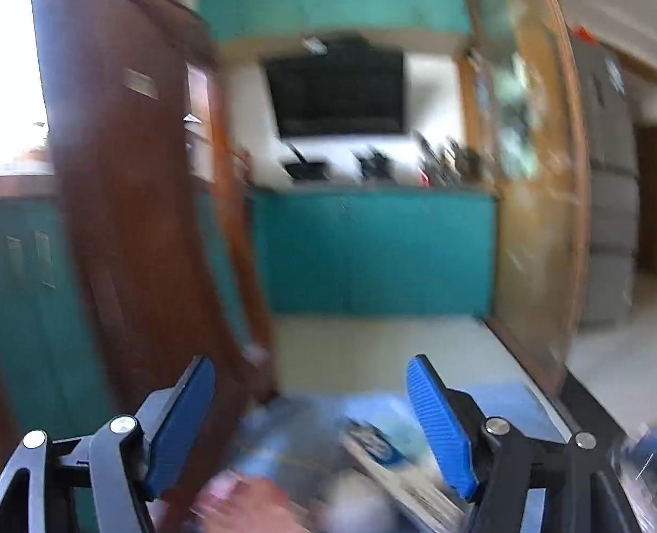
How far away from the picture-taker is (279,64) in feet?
5.727

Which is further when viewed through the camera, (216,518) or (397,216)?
(397,216)

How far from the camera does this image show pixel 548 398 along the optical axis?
1.012m

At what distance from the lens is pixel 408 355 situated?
1490mm

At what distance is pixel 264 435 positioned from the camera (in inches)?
15.03

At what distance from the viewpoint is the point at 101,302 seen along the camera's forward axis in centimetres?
16.4

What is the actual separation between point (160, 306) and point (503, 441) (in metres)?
0.236

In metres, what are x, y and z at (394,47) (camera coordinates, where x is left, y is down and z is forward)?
(-0.470, -1.486, 1.868)

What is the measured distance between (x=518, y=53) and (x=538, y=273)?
1047 mm

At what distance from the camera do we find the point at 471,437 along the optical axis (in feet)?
0.229

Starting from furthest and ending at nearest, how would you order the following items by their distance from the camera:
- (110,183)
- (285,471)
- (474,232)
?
1. (474,232)
2. (285,471)
3. (110,183)

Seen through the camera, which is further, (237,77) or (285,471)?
(237,77)

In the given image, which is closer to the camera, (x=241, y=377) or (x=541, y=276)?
(x=241, y=377)

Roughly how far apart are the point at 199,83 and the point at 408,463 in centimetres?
50.1

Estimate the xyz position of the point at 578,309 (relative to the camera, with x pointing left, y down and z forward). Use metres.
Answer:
(-0.873, 0.142, 0.908)

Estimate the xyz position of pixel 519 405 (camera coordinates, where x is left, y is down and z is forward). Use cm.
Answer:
(-28.2, 19.9, 39.5)

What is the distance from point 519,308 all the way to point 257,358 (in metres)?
1.421

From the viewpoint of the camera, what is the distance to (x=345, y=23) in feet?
5.255

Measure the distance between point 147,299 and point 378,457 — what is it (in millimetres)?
224

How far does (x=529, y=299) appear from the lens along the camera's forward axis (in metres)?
1.301

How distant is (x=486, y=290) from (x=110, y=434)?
6.375ft

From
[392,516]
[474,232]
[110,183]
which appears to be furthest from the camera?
[474,232]

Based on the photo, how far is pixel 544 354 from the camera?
3.669 feet
